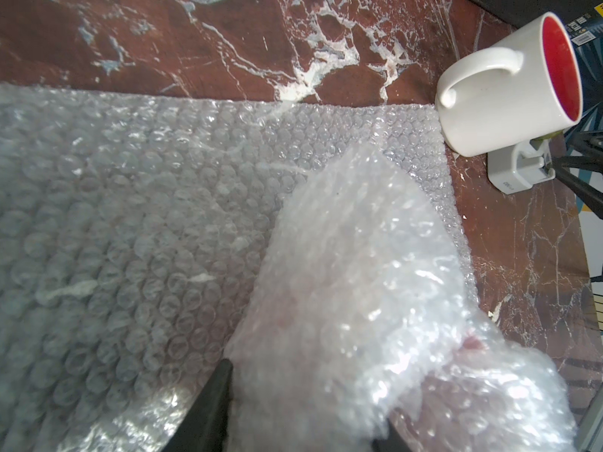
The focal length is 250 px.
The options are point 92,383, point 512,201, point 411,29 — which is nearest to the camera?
point 92,383

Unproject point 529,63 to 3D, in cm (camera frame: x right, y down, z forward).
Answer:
(16.6, -11.2, 19.8)

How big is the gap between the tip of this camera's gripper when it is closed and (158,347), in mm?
64

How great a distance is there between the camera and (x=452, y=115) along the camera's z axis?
0.247 m

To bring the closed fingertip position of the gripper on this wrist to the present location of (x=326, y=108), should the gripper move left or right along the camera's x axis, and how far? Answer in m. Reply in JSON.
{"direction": "right", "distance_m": 0.025}

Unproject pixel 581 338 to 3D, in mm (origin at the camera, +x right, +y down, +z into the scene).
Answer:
(431, 163, 425)

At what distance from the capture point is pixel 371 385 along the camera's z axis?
62 millimetres

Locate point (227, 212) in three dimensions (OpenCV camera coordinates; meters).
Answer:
(-0.042, -0.007, 0.139)

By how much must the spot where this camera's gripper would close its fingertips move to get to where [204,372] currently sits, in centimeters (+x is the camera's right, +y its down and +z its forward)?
(-4.2, 1.9, 2.9)

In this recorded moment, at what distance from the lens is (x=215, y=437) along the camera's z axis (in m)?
0.069

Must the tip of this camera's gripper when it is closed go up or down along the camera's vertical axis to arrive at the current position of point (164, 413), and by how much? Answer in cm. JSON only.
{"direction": "down", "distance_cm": 3.1}

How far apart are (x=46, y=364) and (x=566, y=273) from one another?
60.3cm

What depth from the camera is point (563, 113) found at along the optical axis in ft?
0.669

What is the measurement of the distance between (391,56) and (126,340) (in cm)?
27.9

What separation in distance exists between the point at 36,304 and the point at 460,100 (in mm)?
316

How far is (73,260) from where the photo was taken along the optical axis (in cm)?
10.0

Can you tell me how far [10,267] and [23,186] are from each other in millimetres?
30

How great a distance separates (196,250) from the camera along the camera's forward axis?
128 millimetres

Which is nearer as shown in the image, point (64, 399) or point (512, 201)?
point (64, 399)

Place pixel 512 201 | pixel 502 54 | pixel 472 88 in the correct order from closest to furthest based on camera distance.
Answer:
1. pixel 502 54
2. pixel 472 88
3. pixel 512 201

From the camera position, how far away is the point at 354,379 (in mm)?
63

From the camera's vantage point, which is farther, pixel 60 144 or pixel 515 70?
pixel 515 70

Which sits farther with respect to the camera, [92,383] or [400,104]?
[400,104]

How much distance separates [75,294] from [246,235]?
0.263 feet

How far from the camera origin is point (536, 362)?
96mm

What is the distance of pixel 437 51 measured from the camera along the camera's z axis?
278mm
